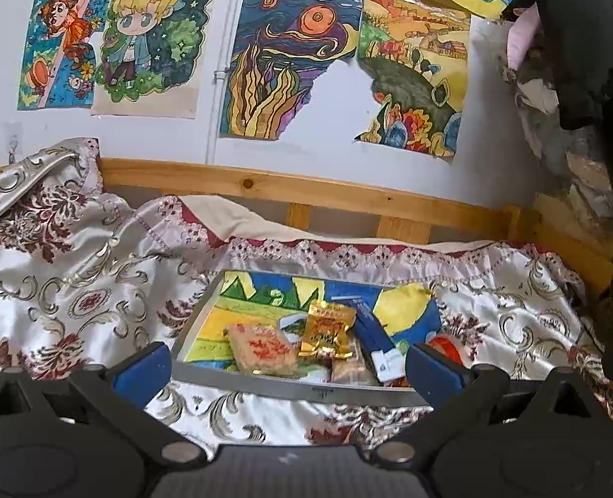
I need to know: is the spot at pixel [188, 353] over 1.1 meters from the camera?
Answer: No
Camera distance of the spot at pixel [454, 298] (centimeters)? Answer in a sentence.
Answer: The range from the camera to the spot at pixel [454, 298] is 62.0 centimeters.
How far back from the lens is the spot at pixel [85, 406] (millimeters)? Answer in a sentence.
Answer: From the lens, the spot at pixel [85, 406] is about 71 millimeters away.
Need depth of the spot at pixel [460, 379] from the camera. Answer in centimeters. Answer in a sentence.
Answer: The distance between the lens and the spot at pixel [460, 379] is 9.7 centimeters.
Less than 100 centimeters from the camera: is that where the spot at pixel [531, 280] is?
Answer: Yes
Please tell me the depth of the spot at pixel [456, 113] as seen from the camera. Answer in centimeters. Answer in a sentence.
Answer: The distance between the lens and the spot at pixel [456, 113] is 74.9 centimeters.
